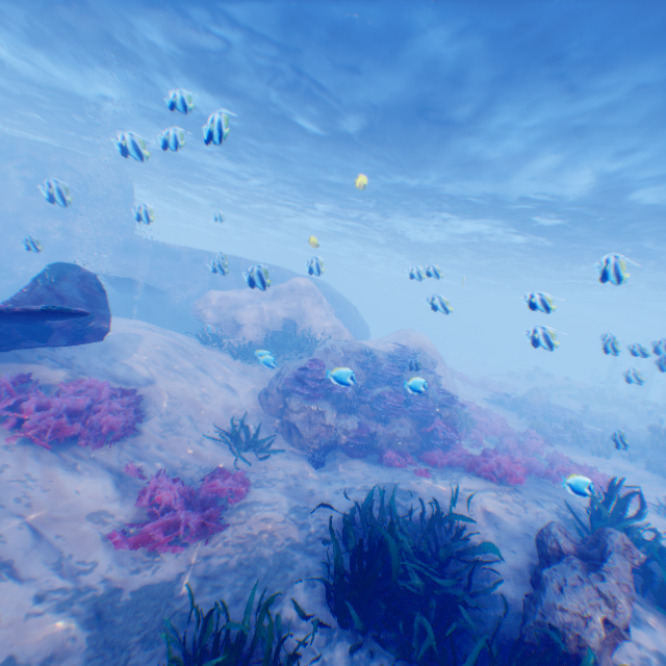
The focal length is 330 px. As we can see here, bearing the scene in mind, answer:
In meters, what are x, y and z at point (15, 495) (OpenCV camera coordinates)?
(-4.98, 2.55, 5.22)

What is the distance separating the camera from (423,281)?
67.5m

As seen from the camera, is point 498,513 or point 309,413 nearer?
point 498,513

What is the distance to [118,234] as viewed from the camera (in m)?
21.7

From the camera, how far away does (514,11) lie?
326 inches

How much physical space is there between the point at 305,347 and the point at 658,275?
32.1m

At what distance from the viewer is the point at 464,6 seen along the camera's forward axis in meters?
8.42

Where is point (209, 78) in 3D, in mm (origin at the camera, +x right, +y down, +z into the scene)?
(-5080, -10482, 13719)

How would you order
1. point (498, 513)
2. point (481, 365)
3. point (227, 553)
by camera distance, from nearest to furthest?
point (227, 553) → point (498, 513) → point (481, 365)

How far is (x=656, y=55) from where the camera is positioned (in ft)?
28.4

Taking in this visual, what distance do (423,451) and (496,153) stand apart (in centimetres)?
1328

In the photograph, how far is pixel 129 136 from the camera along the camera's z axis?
7.00 m

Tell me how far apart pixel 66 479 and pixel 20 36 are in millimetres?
18342

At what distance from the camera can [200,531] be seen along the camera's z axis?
6.25 m

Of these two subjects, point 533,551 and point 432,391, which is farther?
point 432,391

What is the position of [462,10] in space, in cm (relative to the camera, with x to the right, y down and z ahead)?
(332, -826, 854)

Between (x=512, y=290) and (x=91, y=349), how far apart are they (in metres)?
58.7

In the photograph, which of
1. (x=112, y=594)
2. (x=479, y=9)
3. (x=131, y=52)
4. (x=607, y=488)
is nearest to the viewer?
(x=112, y=594)

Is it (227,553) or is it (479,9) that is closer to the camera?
(227,553)

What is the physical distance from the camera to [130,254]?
22.2 metres

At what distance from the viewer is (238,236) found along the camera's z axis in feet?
192

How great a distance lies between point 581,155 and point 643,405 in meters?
24.5

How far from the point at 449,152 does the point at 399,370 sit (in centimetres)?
1062
